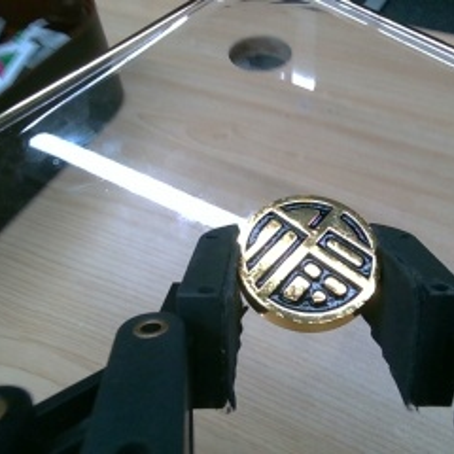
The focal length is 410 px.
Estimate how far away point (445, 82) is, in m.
0.30
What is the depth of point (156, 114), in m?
0.28
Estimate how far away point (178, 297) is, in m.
0.07
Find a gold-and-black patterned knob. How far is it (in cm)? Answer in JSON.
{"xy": [309, 273], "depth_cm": 9.0}
